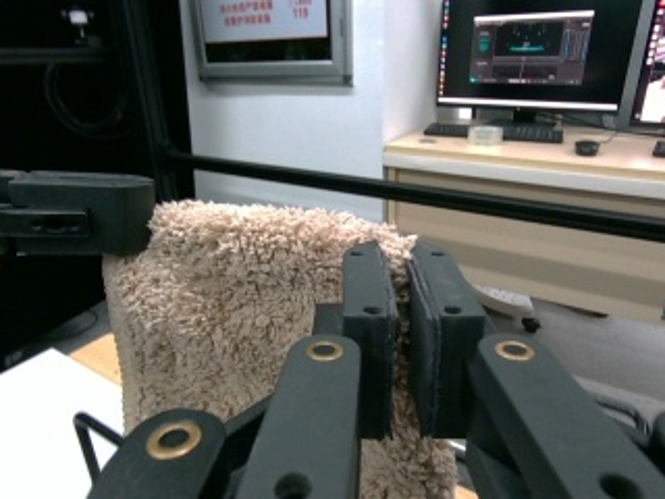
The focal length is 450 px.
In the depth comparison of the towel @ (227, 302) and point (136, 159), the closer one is the towel @ (227, 302).
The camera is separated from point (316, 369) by 66 mm.
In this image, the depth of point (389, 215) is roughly 1454 mm.
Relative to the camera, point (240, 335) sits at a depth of 152 mm.
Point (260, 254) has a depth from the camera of 149 mm.
